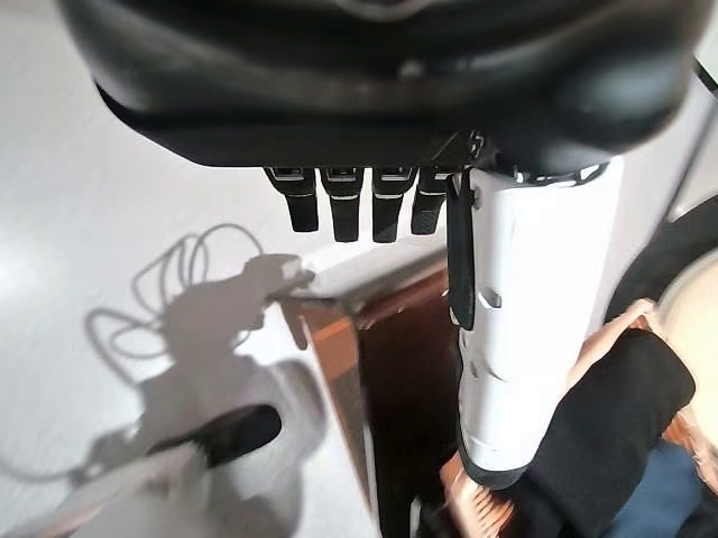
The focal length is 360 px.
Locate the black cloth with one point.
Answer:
[606,426]

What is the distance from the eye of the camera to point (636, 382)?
0.274m

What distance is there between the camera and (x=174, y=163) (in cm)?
54.7

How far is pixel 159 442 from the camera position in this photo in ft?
1.691

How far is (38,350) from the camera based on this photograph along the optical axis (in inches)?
18.69
